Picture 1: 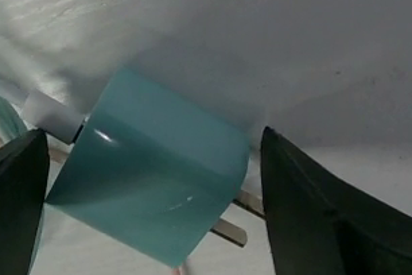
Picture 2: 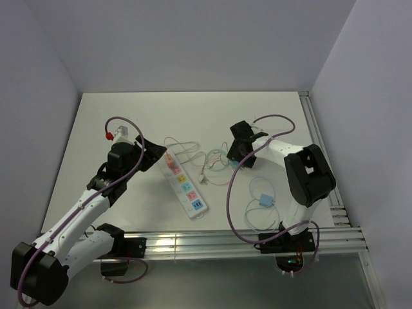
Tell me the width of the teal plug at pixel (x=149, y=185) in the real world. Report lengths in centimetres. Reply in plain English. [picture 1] My estimate is 4.0 cm.
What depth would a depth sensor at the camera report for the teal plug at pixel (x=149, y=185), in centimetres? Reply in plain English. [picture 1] Maybe 13.1 cm.
